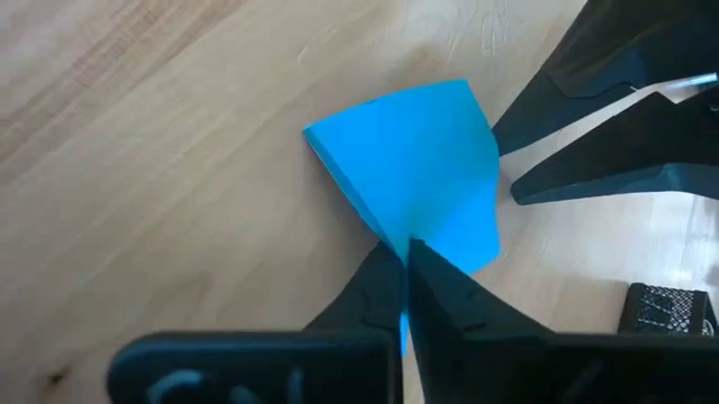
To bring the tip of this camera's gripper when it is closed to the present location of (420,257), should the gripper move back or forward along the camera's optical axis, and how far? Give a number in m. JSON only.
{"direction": "back", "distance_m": 0.019}

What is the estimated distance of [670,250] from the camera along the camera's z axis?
1.017ft

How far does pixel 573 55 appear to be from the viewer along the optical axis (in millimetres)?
128

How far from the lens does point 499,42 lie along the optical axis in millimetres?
150

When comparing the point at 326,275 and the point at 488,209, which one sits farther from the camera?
the point at 488,209

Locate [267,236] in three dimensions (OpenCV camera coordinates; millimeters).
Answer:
(-21, 8, 85)

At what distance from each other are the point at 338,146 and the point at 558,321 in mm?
154

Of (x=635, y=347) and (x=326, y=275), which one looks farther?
(x=326, y=275)

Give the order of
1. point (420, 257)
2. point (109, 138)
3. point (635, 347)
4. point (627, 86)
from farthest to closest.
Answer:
point (627, 86) → point (420, 257) → point (109, 138) → point (635, 347)

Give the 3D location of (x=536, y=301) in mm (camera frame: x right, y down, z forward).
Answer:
(81, 46, 165)

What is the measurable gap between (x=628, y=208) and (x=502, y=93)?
0.17 meters

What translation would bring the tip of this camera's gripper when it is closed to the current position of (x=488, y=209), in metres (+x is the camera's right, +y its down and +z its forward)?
(0.039, -0.015, 0.030)

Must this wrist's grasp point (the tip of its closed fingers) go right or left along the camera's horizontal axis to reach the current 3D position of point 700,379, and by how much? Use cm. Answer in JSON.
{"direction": "right", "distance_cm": 2.3}

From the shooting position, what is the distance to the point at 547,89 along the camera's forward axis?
5.19 inches

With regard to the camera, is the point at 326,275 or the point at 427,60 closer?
the point at 326,275

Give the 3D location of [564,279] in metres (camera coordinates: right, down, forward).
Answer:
(0.105, 0.040, 0.184)

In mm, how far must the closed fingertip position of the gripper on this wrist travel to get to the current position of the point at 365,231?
14

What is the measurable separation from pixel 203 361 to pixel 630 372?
0.136ft

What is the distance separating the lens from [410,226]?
0.361 ft

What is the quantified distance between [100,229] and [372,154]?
0.216 ft

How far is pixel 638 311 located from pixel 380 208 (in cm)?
22.9

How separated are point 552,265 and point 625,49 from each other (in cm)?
10.2

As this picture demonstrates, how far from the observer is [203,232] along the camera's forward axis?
0.250 feet

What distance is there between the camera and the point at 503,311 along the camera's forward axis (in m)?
0.07

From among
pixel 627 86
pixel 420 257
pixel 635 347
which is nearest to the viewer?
pixel 635 347

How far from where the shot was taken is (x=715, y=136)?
0.431ft

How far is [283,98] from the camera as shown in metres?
0.09
